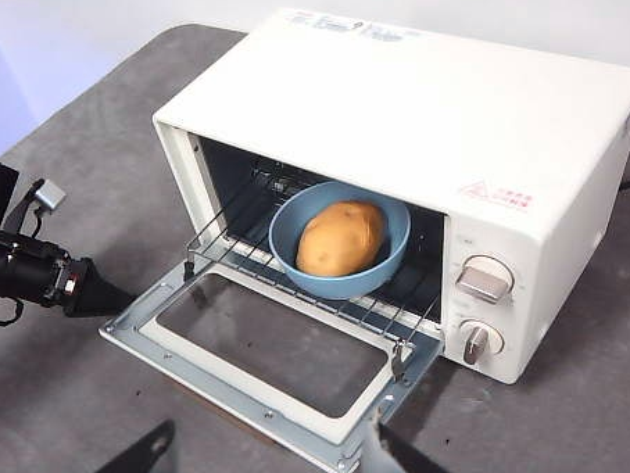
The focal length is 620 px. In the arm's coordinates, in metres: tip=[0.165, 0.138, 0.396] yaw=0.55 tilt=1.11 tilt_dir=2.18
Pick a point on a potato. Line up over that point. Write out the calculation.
Potato: at (343, 237)
Going straight down, the gripper lands: below the image
Error right in the image ~ 0.031 m
Error up in the image ~ 0.321 m
Image right, in the arm's axes = (cos(yaw), sin(yaw)) = (cos(0.55), sin(0.55)) = (0.853, 0.523)
Image up, in the arm's axes = (-sin(yaw), cos(yaw)) = (-0.523, 0.853)
Move = error right * image right + error up * image up = 0.031 * (0.853, 0.523) + 0.321 * (-0.523, 0.853) = (-0.141, 0.290) m
New position = tip + move = (0.165, 0.138) + (-0.141, 0.290) = (0.024, 0.428) m
Distance to move = sqrt((-0.141)**2 + 0.290**2) = 0.322 m
Already lined up (within 0.02 m)? 0.322 >= 0.02, so no
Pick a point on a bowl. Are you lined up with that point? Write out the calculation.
Bowl: at (292, 233)
Going straight down, the gripper lands: below the image
Error right in the image ~ -0.013 m
Error up in the image ~ 0.358 m
Image right, in the arm's axes = (cos(yaw), sin(yaw)) = (cos(0.55), sin(0.55)) = (0.853, 0.523)
Image up, in the arm's axes = (-sin(yaw), cos(yaw)) = (-0.523, 0.853)
Move = error right * image right + error up * image up = -0.013 * (0.853, 0.523) + 0.358 * (-0.523, 0.853) = (-0.198, 0.299) m
New position = tip + move = (0.165, 0.138) + (-0.198, 0.299) = (-0.033, 0.437) m
Distance to move = sqrt((-0.198)**2 + 0.299**2) = 0.359 m
Lined up (within 0.02 m)? 0.359 >= 0.02, so no
